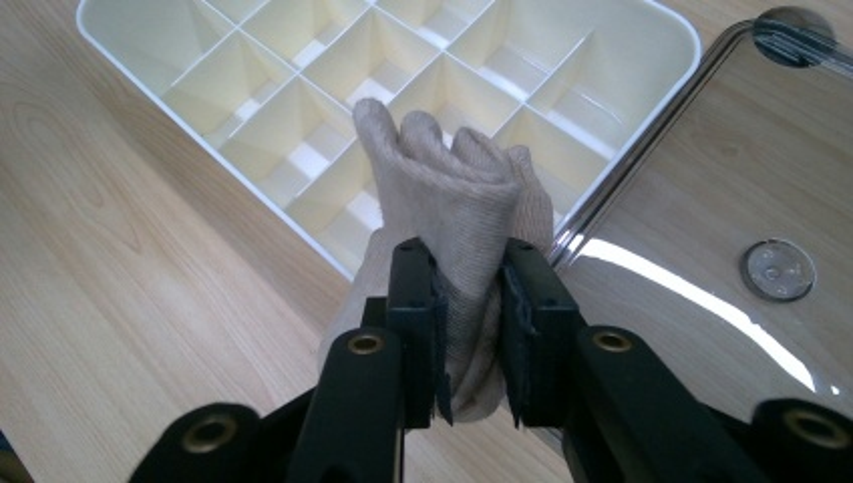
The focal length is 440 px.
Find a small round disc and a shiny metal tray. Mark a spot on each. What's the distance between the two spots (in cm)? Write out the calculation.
Small round disc: pixel (777, 272), depth ≈ 24.1 cm
Shiny metal tray: pixel (707, 170), depth ≈ 26.4 cm
Offset in the image plane ≈ 6.6 cm
Depth offset = 26.4 − 24.1 = 2.3 cm
Straight-line distance = √(offset in the image plane² + depth offset²) = √(6.6² + 2.3²) = 7.0 cm
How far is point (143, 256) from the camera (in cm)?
28.5
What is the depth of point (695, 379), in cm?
23.1
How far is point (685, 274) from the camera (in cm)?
24.7
